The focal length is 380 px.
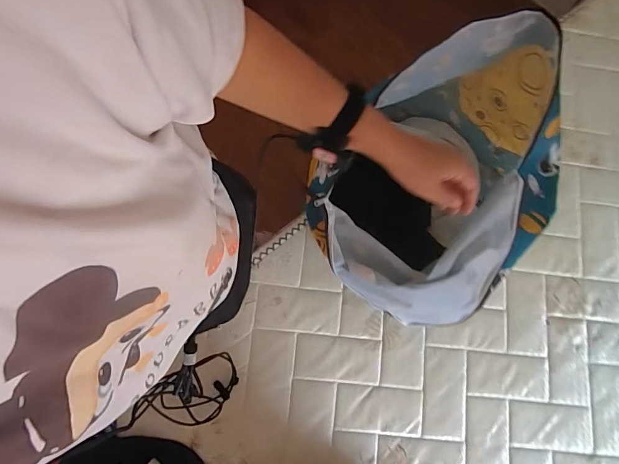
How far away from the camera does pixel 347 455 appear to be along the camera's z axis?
0.876m

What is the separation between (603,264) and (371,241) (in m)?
0.720

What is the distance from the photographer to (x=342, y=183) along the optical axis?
951 millimetres

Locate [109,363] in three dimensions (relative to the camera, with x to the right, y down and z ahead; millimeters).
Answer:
(-161, 106, 309)

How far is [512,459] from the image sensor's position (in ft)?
2.940

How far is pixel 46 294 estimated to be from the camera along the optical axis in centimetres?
19.5

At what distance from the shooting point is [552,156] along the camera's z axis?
2.500ft

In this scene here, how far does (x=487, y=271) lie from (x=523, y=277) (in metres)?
0.362

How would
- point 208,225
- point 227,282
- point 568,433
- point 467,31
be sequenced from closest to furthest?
point 208,225, point 227,282, point 467,31, point 568,433

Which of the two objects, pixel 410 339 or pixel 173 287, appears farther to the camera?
pixel 410 339

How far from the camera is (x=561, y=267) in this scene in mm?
984

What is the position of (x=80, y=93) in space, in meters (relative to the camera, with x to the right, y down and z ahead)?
(-0.094, -0.057, 0.157)

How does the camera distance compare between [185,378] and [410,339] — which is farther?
[410,339]

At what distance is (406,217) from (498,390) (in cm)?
47.4

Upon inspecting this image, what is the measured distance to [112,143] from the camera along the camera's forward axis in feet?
0.594

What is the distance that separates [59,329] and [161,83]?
0.495ft

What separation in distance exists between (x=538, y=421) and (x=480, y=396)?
143 millimetres

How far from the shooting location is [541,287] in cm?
94.8

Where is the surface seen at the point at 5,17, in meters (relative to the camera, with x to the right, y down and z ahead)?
(-0.097, -0.069, 0.122)

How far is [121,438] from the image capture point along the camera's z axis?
31.44 inches

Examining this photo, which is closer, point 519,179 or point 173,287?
point 173,287

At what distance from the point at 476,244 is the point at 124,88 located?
2.043ft

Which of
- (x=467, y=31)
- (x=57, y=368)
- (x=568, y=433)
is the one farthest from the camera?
(x=568, y=433)
